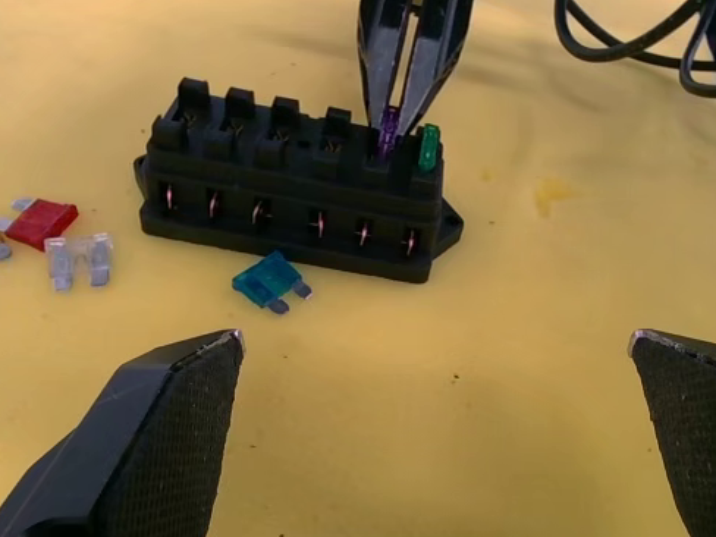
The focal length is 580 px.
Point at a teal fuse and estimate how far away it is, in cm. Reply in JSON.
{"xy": [272, 278], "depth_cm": 17.9}
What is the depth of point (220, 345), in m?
0.09
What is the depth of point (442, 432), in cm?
15.3
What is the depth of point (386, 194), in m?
0.17
